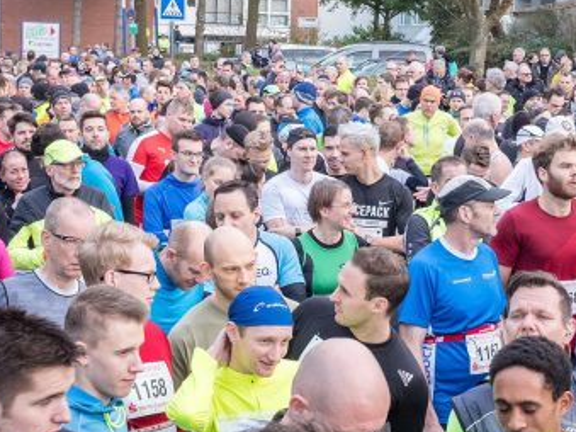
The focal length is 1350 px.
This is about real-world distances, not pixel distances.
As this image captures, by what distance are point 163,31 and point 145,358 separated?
5661 centimetres

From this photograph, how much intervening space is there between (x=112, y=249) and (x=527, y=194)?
4.69 metres

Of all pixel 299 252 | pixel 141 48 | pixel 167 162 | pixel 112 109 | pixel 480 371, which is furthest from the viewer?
pixel 141 48

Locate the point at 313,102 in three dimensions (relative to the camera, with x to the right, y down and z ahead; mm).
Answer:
(364, -1595, 19157)

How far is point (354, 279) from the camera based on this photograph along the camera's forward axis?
18.5 feet

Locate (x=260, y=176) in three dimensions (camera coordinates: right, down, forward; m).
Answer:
(-0.21, -0.32, 10.81)

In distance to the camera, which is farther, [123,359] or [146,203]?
[146,203]

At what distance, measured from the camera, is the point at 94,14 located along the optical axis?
230ft

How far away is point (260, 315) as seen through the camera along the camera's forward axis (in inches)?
194

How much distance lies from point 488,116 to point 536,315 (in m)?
9.03

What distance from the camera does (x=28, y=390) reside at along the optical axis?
3.82 metres

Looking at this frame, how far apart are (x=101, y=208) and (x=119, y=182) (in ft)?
7.74

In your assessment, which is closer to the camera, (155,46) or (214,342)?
(214,342)

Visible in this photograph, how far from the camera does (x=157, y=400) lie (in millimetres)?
5240

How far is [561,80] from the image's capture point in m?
19.3

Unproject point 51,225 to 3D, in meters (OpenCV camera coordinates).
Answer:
(-1.09, 0.04, 6.44)

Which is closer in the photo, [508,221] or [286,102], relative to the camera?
[508,221]

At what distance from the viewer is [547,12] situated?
150 feet

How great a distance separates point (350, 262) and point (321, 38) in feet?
230

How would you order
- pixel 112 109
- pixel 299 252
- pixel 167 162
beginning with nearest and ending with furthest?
1. pixel 299 252
2. pixel 167 162
3. pixel 112 109

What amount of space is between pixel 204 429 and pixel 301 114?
12.4 meters

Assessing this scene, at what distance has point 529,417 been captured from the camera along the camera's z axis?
411cm

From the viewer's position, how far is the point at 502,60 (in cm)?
4179
